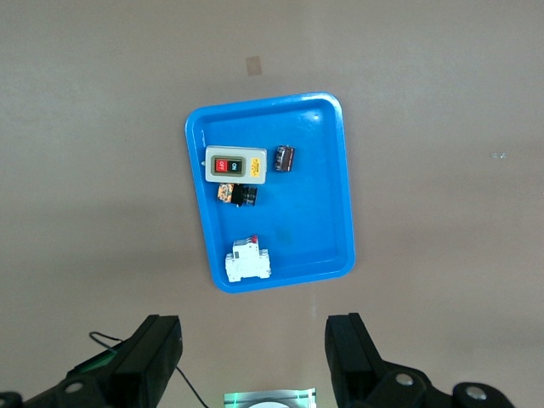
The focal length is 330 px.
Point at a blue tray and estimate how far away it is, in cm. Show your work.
Position in the image: (299, 217)
Edges: (260, 100), (286, 284)
Size in pixels = √((286 − 260)² + (284 − 100)²) = 186 px
Real size ≈ 32.8 cm
Distance = focal length × real size ÷ size in pixels = 330 × 32.8 ÷ 186 = 58.2 cm
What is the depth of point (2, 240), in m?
0.589
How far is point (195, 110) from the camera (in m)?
0.535
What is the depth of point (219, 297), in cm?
63.7
